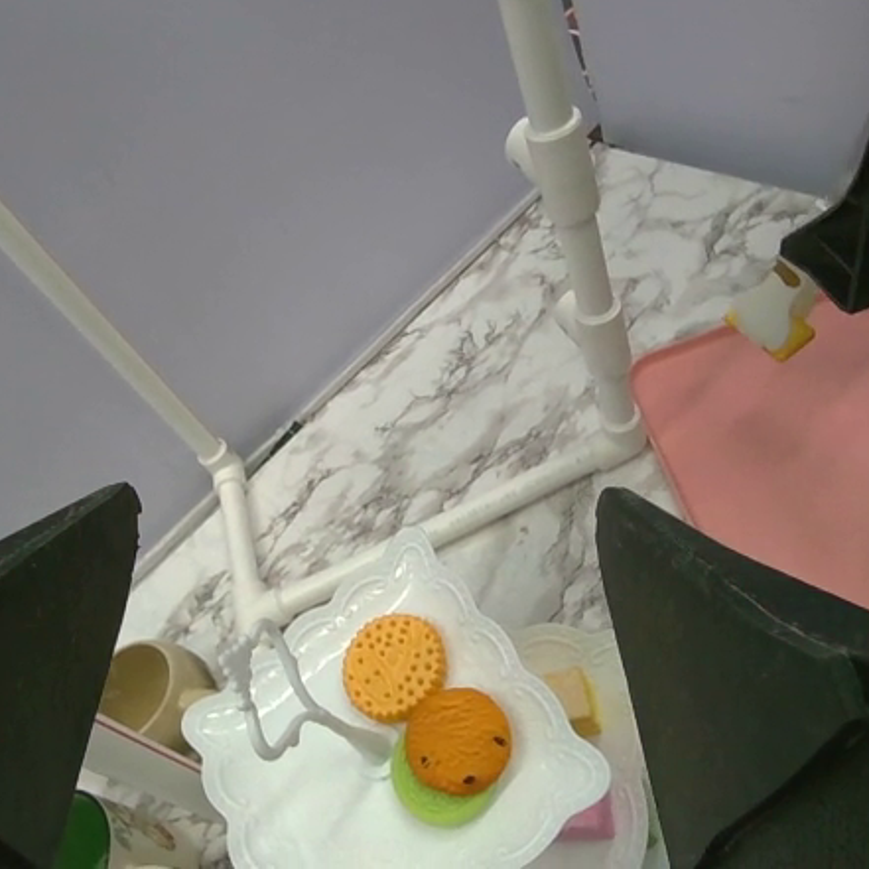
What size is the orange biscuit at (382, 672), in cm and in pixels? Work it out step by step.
Real span ≈ 4.8 cm
Edges: (350, 700), (435, 629)
Apparent span = √((435 − 350)² + (700 − 629)²) = 111 px
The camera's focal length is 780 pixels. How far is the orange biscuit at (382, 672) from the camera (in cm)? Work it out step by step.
Depth = focal length × real span / apparent span = 780 × 4.8 / 111 = 33.7 cm
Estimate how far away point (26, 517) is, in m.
0.716
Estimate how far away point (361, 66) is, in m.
0.739
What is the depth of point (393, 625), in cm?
35.3
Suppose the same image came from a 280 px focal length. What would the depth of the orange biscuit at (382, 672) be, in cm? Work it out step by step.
Depth = focal length × real span / apparent span = 280 × 4.8 / 111 = 12.1 cm
